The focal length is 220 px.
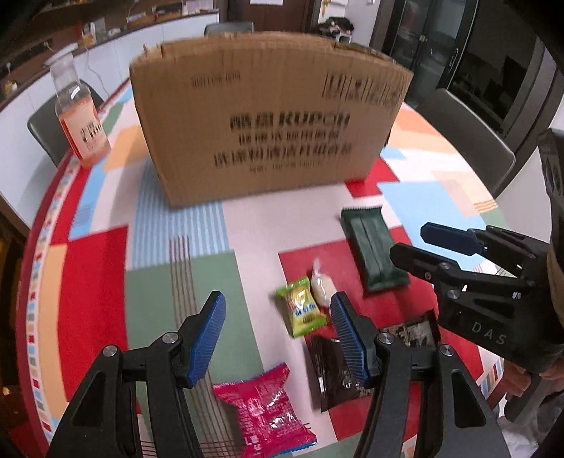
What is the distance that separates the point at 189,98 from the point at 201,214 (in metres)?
0.117

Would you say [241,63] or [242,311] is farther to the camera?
[242,311]

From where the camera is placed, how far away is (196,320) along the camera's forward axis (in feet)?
0.286

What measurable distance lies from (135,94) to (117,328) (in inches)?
7.16

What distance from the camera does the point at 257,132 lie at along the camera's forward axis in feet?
0.524

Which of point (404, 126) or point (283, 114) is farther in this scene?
point (404, 126)

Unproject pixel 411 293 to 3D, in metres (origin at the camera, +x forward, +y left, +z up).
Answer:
(0.182, -0.127, -0.062)

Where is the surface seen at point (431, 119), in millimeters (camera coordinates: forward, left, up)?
(514, -474, 353)

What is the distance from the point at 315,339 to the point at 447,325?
3.84 inches

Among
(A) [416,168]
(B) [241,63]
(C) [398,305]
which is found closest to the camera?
(B) [241,63]

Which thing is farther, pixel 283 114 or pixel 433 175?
pixel 433 175

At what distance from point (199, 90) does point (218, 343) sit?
18.0cm

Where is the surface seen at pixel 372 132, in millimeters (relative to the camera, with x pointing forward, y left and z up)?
(189, -89, 96)

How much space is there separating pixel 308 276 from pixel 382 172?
194mm

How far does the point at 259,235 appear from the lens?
20.1 cm

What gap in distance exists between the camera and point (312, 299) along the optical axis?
0.530 ft

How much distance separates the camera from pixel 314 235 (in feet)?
0.679

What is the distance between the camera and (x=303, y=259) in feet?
0.631

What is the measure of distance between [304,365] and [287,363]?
0.52 inches

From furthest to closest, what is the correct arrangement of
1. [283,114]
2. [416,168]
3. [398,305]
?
[416,168] → [398,305] → [283,114]

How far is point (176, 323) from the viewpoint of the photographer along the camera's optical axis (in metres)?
0.148

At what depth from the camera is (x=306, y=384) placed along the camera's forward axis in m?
0.133

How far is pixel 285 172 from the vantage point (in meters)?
0.207
